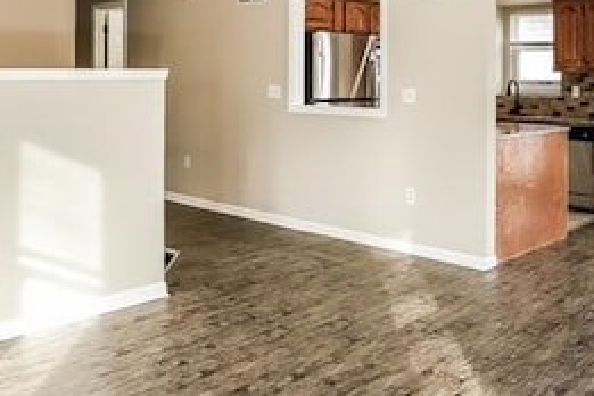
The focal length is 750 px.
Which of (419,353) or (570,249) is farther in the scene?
(570,249)

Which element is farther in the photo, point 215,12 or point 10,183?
point 215,12

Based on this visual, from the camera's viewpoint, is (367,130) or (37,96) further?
(367,130)

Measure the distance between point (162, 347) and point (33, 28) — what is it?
4.20 m

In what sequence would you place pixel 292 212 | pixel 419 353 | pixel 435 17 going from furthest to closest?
pixel 292 212
pixel 435 17
pixel 419 353

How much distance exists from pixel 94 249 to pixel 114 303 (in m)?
0.35

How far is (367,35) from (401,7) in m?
1.67

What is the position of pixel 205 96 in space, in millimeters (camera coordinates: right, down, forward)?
(-889, -1013, 7391)

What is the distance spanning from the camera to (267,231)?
657cm

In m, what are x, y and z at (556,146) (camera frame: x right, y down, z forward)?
(2.19, -0.44, 6.20)

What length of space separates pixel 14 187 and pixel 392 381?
6.95ft

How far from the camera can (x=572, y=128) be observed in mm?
7435

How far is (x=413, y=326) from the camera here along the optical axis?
4.12 metres

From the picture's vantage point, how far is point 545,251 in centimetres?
584

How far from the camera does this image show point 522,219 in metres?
5.77

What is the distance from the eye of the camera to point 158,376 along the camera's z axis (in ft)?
11.4

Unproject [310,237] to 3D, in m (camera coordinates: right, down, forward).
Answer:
(0.12, 0.32, 6.29)

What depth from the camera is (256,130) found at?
692cm

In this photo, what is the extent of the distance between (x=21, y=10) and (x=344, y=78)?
3.00 meters

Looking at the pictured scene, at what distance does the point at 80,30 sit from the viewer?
9225 mm

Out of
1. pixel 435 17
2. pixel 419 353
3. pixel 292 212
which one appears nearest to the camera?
pixel 419 353

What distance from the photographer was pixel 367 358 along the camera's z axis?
367 centimetres

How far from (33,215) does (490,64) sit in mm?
3064
